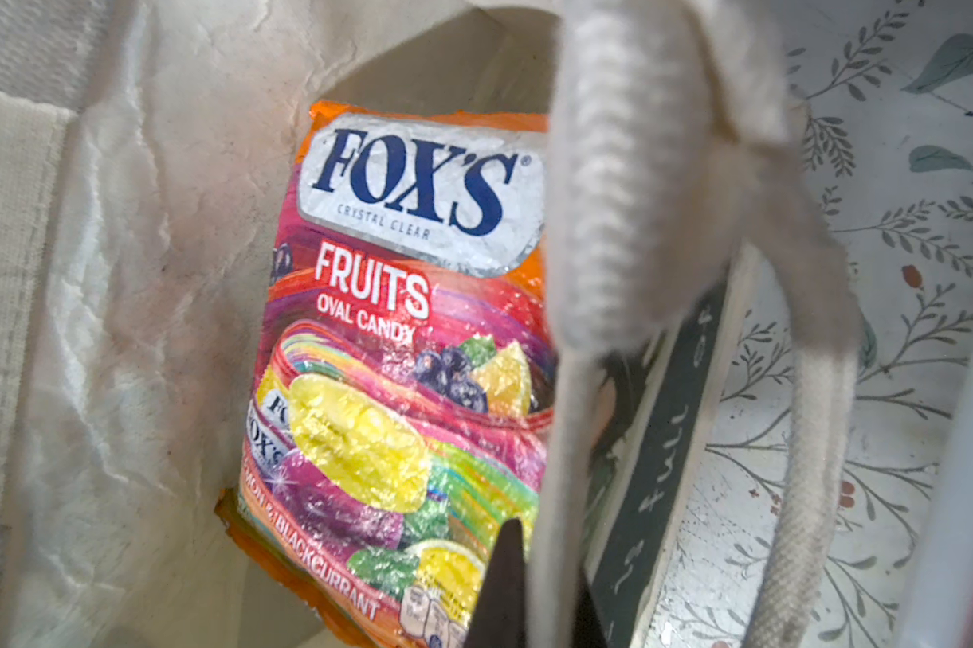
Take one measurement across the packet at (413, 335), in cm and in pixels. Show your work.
Physical span ≈ 14.6 cm
Edges: (350, 641), (460, 113)
Span in the image = √((460 − 350)² + (641 − 113)²) = 539 px
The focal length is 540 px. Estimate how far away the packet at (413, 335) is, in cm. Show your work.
Distance from the camera = focal length × physical span ÷ span in the image = 540 × 14.6 ÷ 539 = 14.6 cm
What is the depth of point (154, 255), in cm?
16.1
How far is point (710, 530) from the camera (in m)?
0.267
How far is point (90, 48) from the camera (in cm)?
13.6
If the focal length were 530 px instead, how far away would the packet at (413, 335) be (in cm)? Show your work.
Distance from the camera = focal length × physical span ÷ span in the image = 530 × 14.6 ÷ 539 = 14.4 cm
